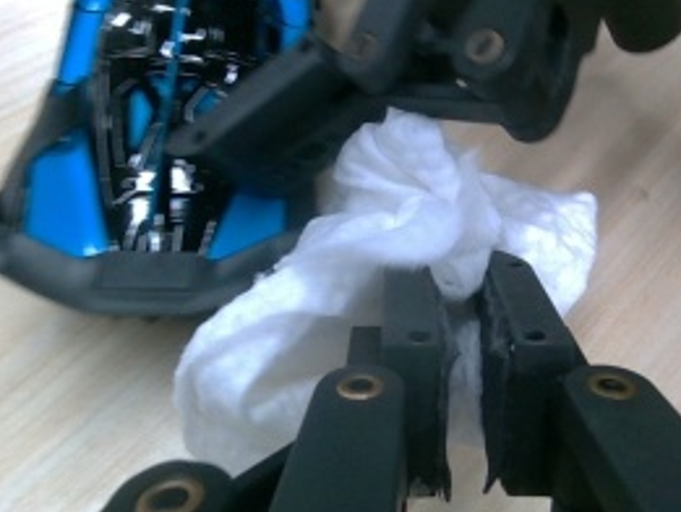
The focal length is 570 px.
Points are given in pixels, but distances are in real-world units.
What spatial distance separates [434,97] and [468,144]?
3.41 inches

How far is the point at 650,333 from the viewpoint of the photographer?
14.6 centimetres

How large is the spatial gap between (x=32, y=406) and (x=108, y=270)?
4.2 cm

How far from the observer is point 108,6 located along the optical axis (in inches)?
6.12

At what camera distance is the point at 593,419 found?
57 mm

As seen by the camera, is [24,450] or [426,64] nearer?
[426,64]

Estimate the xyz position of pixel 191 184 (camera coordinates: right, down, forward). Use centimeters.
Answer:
(-3.2, -1.6, 12.9)

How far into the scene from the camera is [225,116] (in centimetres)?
10.7

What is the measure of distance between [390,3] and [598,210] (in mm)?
105

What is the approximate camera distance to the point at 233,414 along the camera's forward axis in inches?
3.64

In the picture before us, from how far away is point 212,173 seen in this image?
0.13m

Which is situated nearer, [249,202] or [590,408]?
[590,408]

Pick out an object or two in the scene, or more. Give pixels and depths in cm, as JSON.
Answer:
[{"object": "crumpled white tissue", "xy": [395, 262], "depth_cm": 8.4}]

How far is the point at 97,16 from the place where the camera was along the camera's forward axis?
0.16 metres

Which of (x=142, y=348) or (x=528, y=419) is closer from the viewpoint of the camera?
(x=528, y=419)

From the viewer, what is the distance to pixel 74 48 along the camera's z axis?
0.15 metres

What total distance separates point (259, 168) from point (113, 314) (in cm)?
3.9

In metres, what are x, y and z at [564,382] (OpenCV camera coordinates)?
(0.026, 0.014, 0.062)
